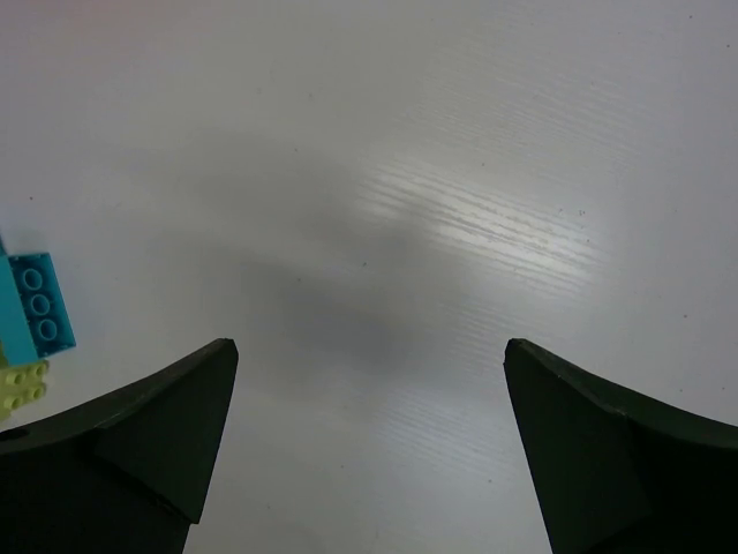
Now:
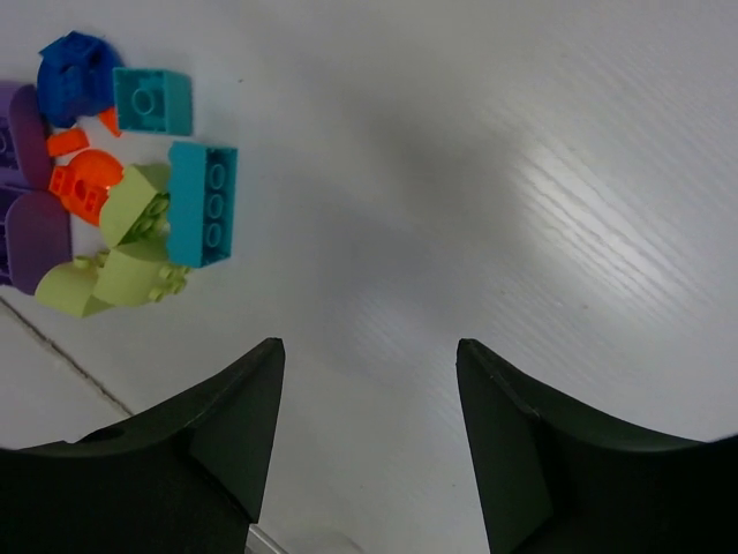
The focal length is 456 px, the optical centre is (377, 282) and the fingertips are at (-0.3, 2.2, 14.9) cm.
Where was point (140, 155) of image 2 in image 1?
out of view
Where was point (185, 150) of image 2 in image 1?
out of view
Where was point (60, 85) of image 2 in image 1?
out of view
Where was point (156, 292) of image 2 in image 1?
[10, 400]
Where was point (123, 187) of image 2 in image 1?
out of view
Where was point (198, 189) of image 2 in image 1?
[14, 294]
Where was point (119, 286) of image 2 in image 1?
out of view
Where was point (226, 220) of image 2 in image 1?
[59, 314]
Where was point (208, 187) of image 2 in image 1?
[23, 290]
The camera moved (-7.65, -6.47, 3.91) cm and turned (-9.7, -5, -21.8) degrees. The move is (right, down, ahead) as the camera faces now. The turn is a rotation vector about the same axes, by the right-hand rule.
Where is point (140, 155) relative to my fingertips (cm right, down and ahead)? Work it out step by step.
Match in image 1: out of view, so can't triangulate
Depth by eye ≈ 26.4 cm
Right of the camera ≈ -13.9 cm
Down from the camera ≈ -7.5 cm
From the fingertips = (right, down, depth) - fingertips = (-13.9, -7.5, 26.4) - (-0.3, 2.2, 14.9) = (-13.6, -9.7, 11.5) cm
Between the fingers? no
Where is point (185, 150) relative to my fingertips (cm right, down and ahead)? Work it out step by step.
Match in image 1: out of view, so can't triangulate
Depth by eye ≈ 22.5 cm
Right of the camera ≈ -9.6 cm
Down from the camera ≈ -6.6 cm
From the fingertips = (right, down, depth) - fingertips = (-9.6, -6.6, 22.5) - (-0.3, 2.2, 14.9) = (-9.3, -8.8, 7.6) cm
Between the fingers? no
